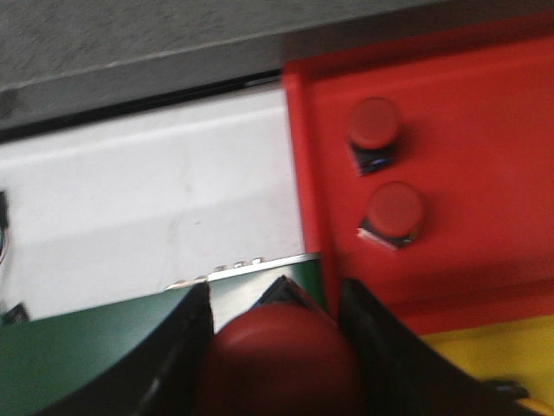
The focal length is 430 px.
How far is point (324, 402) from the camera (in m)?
0.087
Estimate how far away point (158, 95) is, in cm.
42.0
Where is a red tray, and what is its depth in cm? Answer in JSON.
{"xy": [476, 101], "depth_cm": 36.5}
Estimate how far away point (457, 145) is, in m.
0.359
